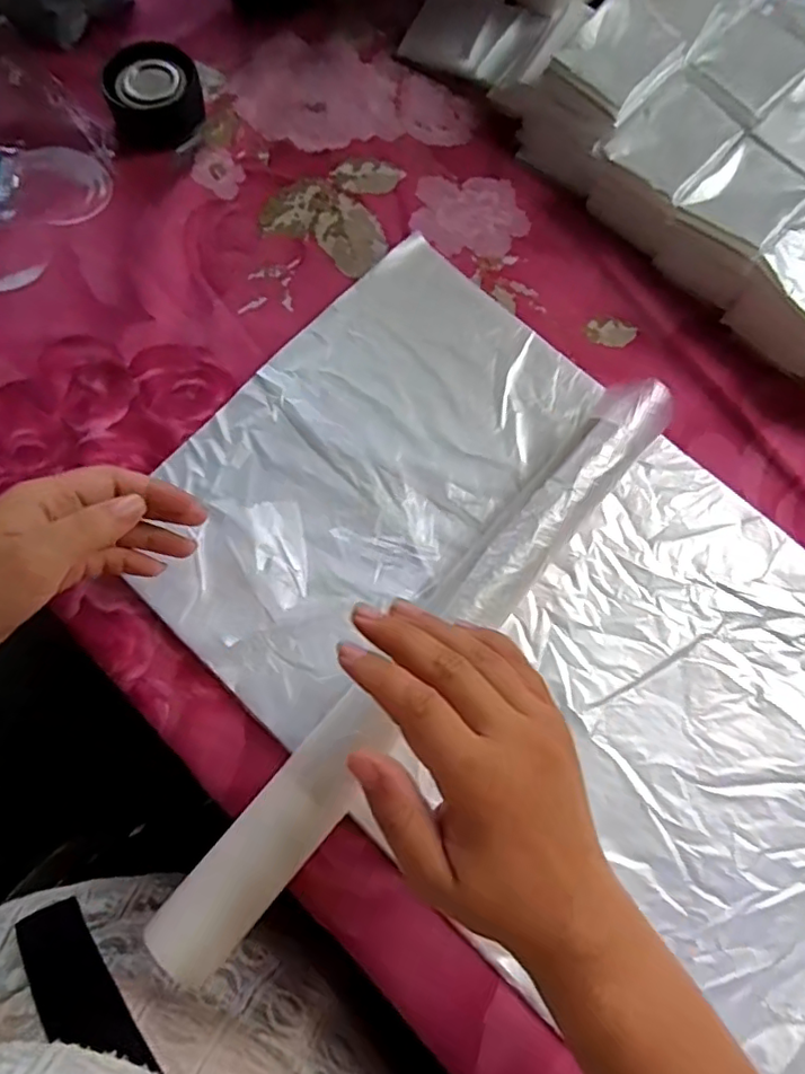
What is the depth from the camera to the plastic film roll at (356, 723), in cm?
35.1
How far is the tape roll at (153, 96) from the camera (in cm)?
45.9
